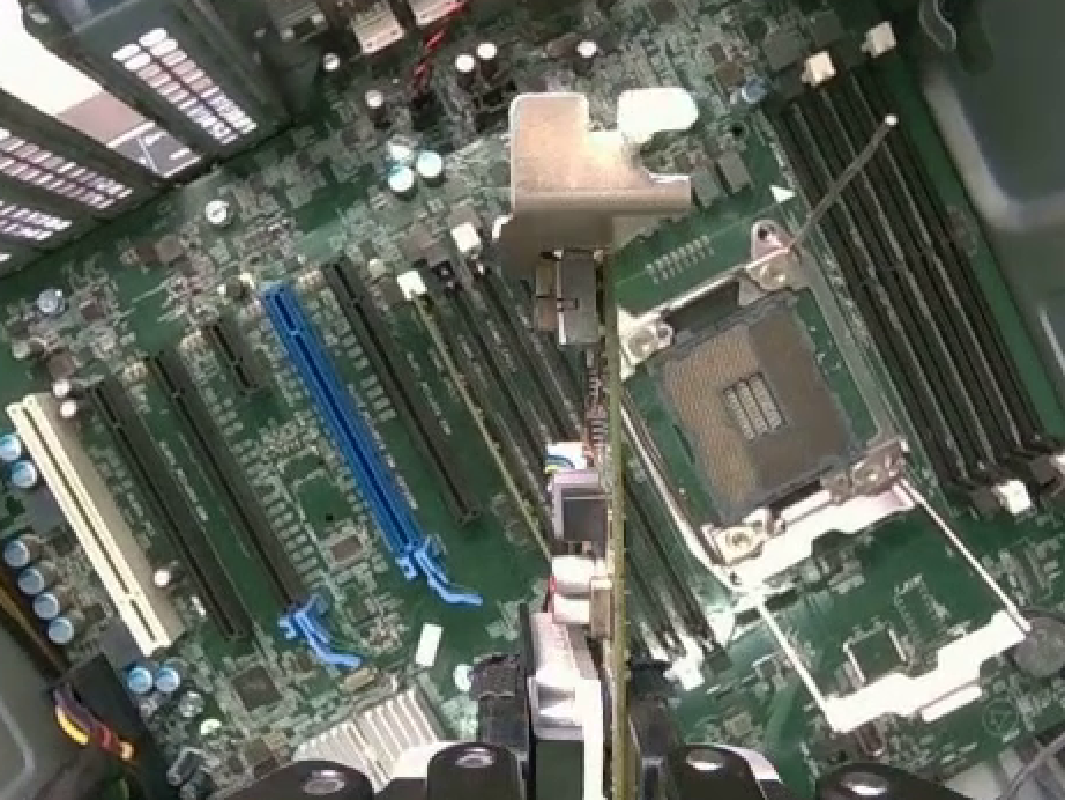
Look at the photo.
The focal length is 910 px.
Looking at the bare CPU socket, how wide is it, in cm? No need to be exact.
5 centimeters
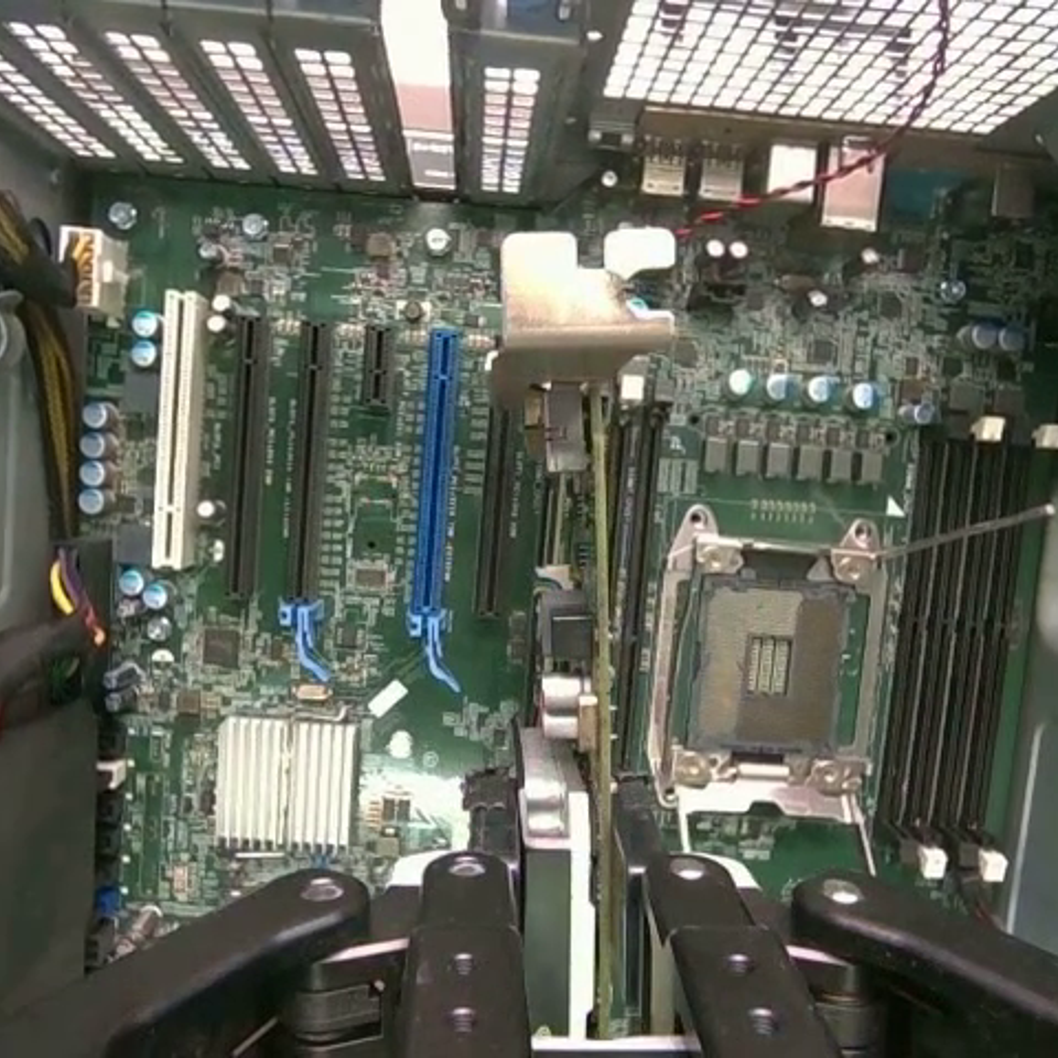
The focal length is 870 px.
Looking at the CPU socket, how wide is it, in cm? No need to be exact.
8 centimeters
